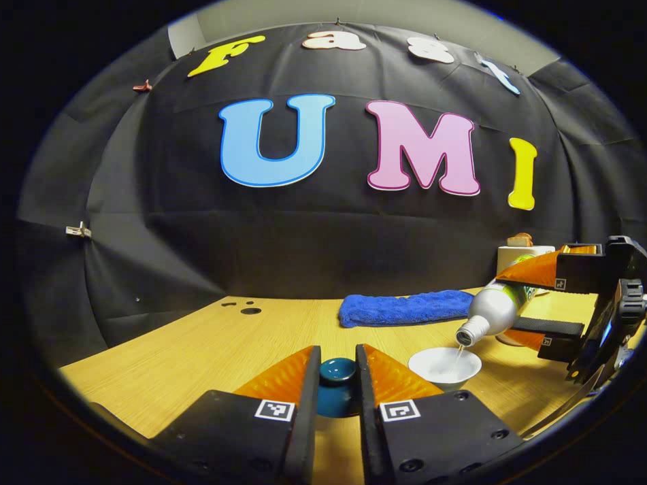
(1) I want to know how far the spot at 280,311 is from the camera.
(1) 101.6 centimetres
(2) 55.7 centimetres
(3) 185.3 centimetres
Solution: 2
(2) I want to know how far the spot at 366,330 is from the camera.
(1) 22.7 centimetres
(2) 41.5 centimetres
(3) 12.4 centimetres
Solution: 2
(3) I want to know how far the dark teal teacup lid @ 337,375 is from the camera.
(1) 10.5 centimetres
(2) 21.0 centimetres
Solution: 1
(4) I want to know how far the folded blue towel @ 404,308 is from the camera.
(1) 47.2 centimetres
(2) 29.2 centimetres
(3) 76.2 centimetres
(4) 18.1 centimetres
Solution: 1
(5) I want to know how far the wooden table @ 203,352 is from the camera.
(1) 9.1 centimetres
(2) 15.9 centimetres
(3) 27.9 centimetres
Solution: 3
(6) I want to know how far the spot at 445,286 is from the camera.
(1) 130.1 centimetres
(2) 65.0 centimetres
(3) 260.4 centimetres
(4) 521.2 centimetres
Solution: 2
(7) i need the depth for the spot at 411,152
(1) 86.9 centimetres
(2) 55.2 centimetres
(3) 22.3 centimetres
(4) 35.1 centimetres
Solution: 2
